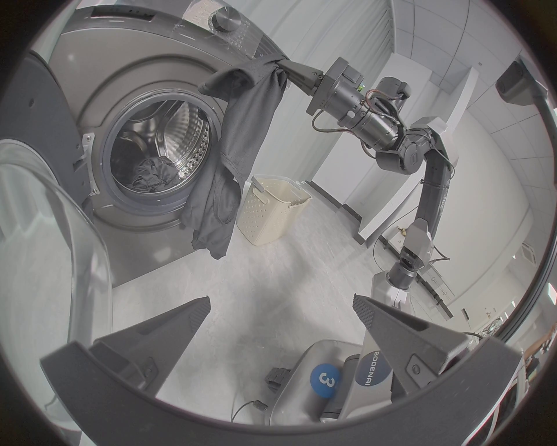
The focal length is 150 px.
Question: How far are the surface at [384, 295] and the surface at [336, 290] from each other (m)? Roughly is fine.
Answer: 0.63 meters

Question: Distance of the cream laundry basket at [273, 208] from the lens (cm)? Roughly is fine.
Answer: 74 centimeters

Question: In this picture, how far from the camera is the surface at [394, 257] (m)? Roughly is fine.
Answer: 2.11 meters

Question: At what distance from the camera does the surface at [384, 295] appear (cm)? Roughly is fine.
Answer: 38 centimeters

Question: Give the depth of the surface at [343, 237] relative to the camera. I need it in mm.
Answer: 1674 millimeters

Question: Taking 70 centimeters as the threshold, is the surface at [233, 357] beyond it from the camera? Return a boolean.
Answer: false

